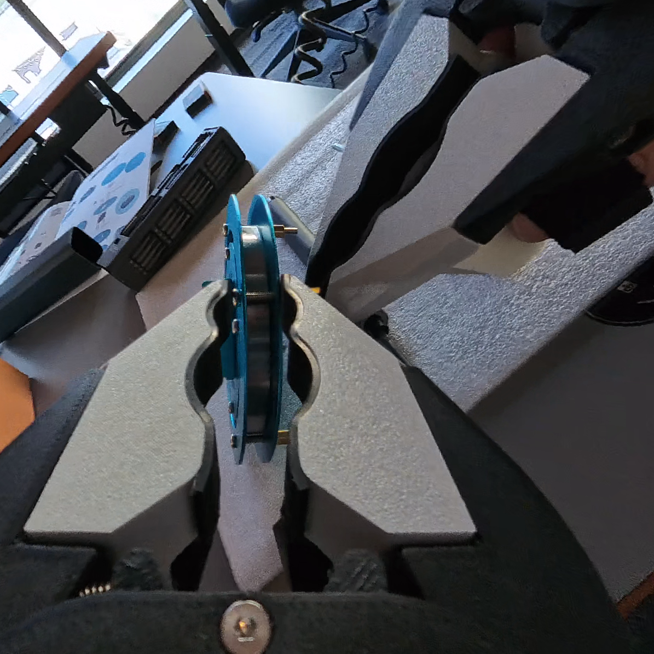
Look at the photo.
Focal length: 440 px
the camera and the point at (131, 192) more than 50 inches apart? Yes or no?
no

Can you estimate how far the point at (374, 262) is from the point at (342, 515)?
Somewhere around 3.4 inches.

How far away from the viewer does the point at (47, 12) sit?
Estimated at 102.5 inches.

